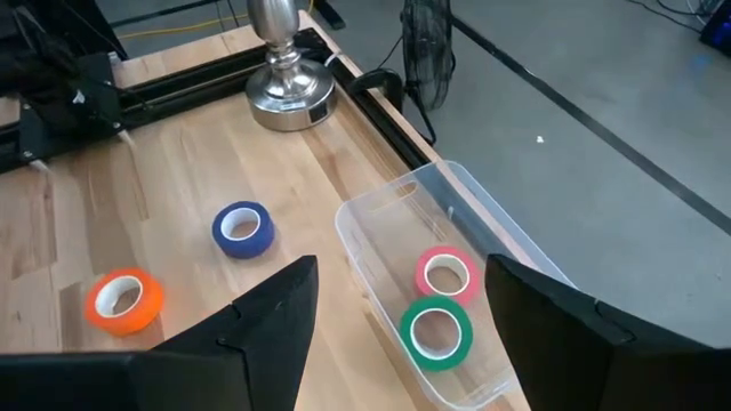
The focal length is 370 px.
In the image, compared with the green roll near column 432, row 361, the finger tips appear higher.
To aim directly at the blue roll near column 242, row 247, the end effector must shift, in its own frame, down.
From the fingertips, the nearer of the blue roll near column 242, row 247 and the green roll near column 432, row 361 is the green roll.
